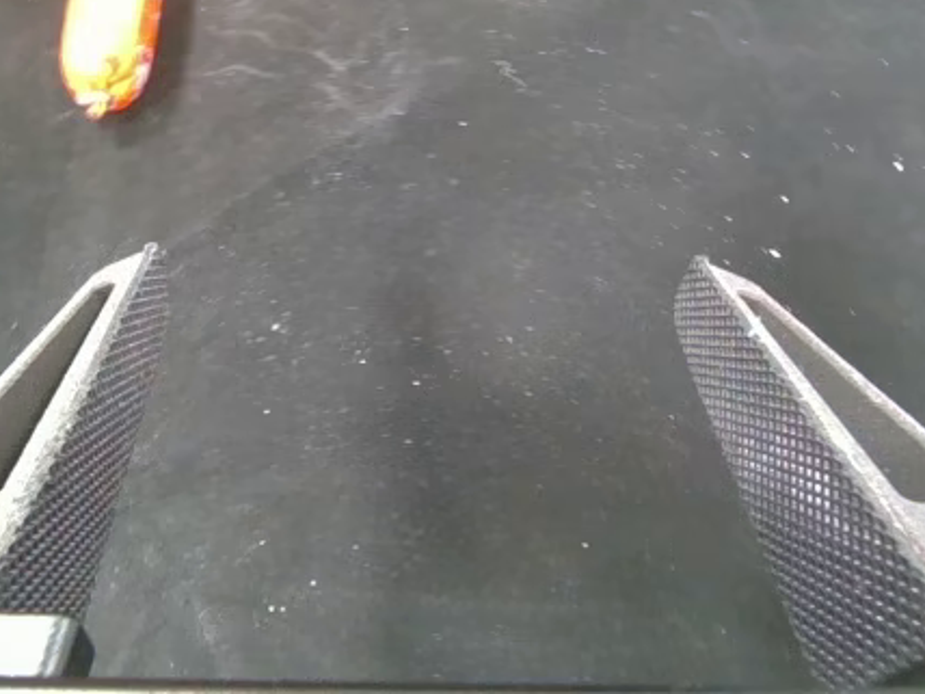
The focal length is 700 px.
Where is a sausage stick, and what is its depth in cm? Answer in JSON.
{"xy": [115, 11], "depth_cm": 23.2}
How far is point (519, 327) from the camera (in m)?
0.21
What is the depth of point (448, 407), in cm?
20.5
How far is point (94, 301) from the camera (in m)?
0.11
